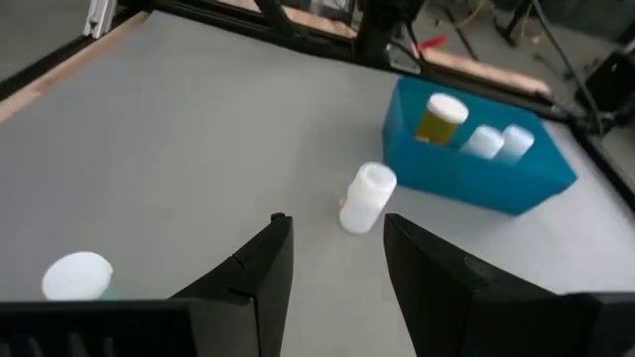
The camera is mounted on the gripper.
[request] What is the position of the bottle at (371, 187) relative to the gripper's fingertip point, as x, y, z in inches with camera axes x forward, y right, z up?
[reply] (5.7, 1.3, 0.5)
